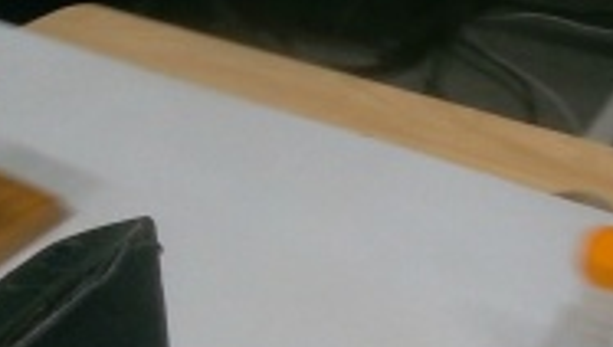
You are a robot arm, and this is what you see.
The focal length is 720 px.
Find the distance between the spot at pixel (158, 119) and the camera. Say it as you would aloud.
Fifty-three centimetres
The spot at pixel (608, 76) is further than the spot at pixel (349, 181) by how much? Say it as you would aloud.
One hundred twenty-eight centimetres
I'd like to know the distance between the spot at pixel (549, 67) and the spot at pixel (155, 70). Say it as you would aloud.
One hundred forty centimetres
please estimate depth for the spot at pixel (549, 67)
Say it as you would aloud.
One hundred eighty centimetres
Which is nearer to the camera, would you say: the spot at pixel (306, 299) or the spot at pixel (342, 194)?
The spot at pixel (306, 299)
